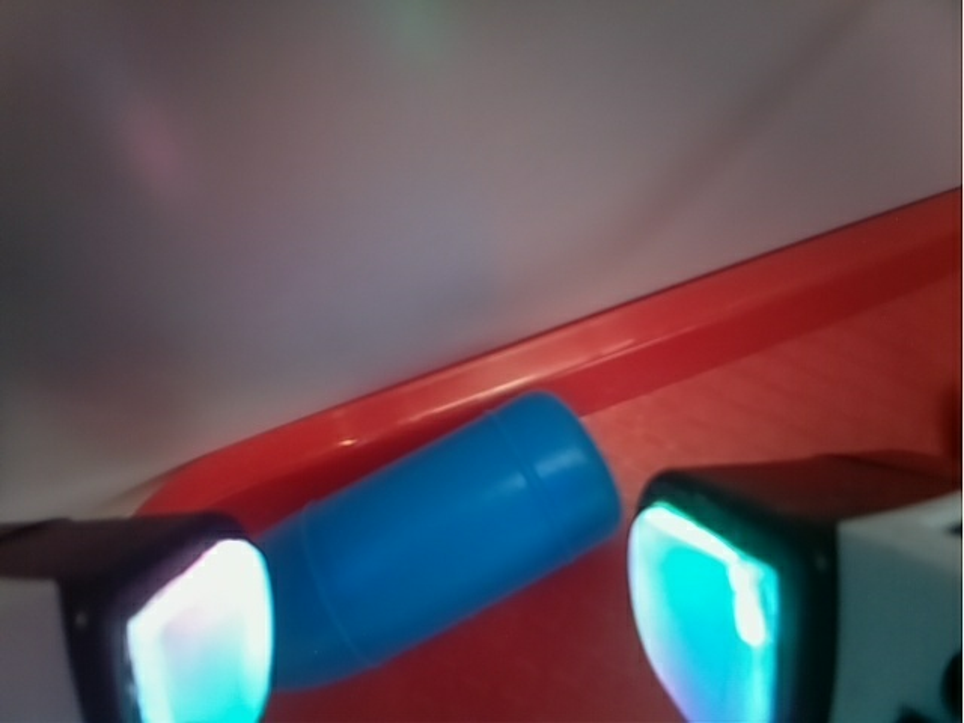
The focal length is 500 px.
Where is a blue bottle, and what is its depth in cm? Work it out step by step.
Position in the image: (389, 561)
Opposite edges: (276, 620), (598, 453)
Size in the image = √((598 − 276)² + (620 − 453)²) = 363 px
True size ≈ 6.5 cm
Distance = focal length × true size ÷ size in the image = 500 × 6.5 ÷ 363 = 9.0 cm
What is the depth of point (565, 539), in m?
0.090
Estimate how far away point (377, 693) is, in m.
0.103
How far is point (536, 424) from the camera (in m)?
0.094
